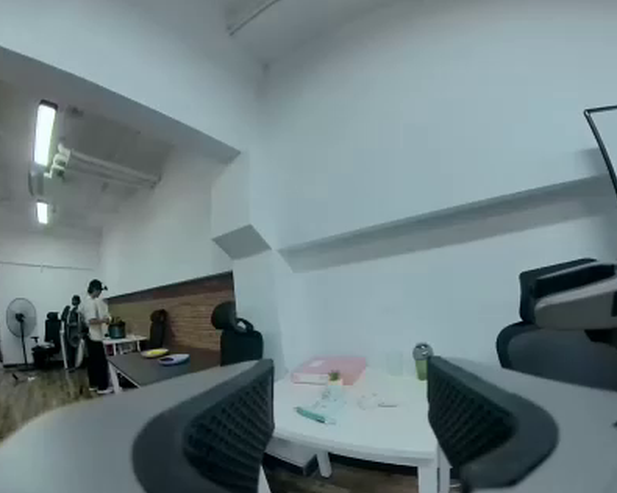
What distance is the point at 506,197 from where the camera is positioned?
78.3cm

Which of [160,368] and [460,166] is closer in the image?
[460,166]

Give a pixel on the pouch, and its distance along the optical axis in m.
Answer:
(313, 414), 0.721 m

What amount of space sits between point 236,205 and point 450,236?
1247 mm

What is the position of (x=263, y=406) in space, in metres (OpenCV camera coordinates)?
(-0.018, 0.058, 0.078)

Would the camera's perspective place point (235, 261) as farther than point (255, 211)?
Yes

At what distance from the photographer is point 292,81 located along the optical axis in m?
1.567

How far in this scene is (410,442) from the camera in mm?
482

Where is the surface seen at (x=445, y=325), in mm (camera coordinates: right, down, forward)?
(663, 396, 996)

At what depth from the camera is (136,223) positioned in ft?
11.099

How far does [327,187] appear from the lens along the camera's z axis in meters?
1.289

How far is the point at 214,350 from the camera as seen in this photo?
215.7 cm

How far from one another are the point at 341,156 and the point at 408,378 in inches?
46.16

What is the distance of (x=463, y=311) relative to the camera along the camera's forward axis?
0.954 m

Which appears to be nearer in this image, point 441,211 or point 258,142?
point 441,211

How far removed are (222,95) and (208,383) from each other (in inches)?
70.88

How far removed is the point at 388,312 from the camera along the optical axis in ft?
3.876

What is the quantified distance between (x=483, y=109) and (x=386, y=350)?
4.387 feet
